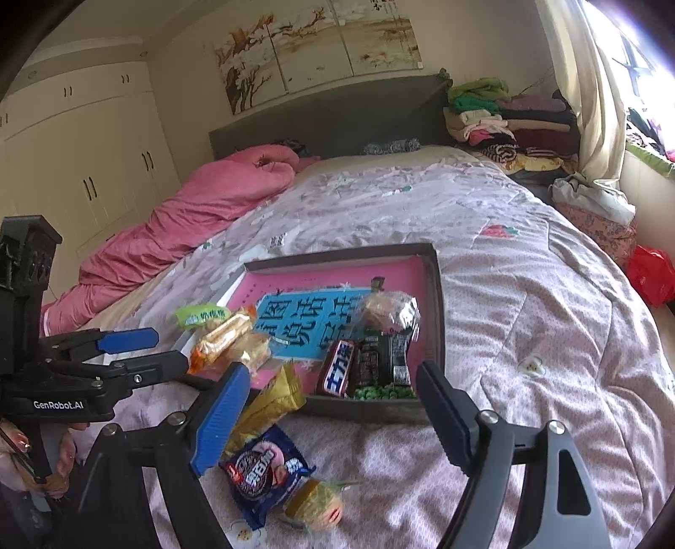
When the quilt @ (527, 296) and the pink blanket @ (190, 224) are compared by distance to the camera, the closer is the quilt.
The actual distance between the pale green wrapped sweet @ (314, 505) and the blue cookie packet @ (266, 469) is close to 4.8 centimetres.
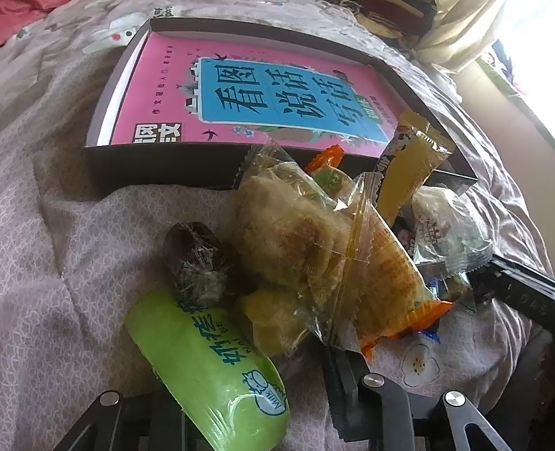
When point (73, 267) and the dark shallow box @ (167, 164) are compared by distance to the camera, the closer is point (73, 267).
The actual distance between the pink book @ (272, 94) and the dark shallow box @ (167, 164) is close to 13.2 centimetres.
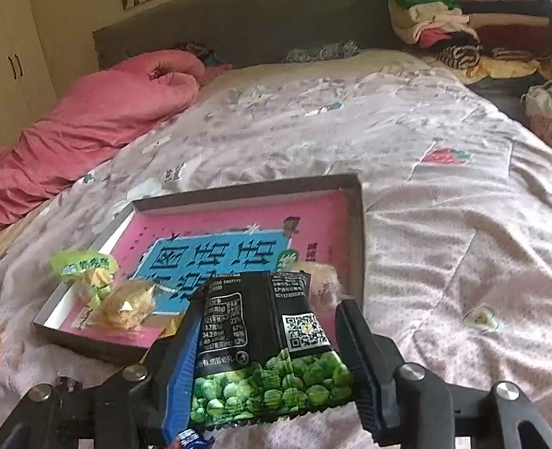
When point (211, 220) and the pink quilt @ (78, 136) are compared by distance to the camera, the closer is point (211, 220).
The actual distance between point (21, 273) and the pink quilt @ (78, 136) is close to 47.2 centimetres.
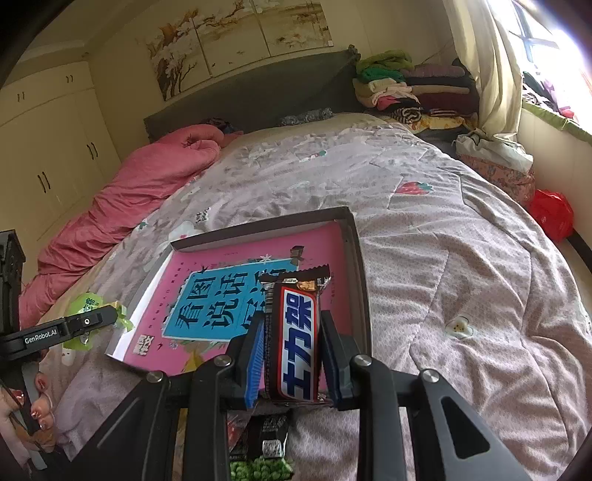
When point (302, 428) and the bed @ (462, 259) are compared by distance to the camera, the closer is point (302, 428).
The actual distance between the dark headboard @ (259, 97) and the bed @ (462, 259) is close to 201.4 centimetres.
